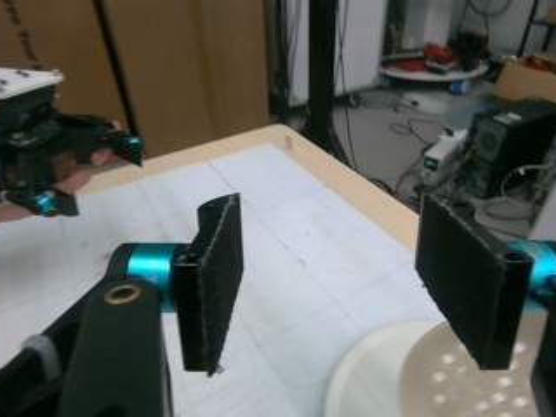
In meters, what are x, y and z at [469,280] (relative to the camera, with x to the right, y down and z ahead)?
(0.040, 0.015, 0.077)

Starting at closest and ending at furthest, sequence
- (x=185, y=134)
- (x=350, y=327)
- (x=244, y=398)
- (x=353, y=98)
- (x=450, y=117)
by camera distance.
(x=244, y=398)
(x=350, y=327)
(x=185, y=134)
(x=450, y=117)
(x=353, y=98)

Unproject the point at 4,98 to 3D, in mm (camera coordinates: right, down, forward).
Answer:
(-246, -99, 346)

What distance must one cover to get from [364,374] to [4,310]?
15.95 inches

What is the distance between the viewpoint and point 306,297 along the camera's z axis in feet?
1.412

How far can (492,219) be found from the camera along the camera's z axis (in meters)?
1.549

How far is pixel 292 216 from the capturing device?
0.555 m

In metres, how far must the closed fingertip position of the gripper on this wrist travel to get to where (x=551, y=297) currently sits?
0.060

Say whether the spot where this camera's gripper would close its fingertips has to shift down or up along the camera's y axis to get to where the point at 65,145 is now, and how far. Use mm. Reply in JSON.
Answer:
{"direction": "up", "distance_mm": 72}

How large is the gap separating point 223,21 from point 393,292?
175.6cm

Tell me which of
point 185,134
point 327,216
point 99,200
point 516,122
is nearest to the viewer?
point 327,216

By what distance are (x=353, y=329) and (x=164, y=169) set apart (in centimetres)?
47.8

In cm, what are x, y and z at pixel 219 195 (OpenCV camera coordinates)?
(-9.2, -2.1, 60.8)

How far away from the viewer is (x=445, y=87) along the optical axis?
2.741 meters

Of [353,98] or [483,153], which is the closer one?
[483,153]

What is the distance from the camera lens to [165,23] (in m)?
1.690

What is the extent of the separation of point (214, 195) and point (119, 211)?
14.6cm

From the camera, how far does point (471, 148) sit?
62.50 inches

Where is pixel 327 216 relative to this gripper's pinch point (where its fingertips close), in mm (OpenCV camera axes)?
(60, 5, 439)

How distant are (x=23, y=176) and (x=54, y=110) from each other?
0.096 metres

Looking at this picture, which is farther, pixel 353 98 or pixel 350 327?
pixel 353 98

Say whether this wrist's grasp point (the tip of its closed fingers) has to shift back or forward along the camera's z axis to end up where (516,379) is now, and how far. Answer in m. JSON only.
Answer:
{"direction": "forward", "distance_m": 0.118}

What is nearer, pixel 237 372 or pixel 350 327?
pixel 237 372

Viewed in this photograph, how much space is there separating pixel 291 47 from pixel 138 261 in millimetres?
2082

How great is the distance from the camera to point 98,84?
1729mm

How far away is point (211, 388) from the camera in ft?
1.149

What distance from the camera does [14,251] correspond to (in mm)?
525
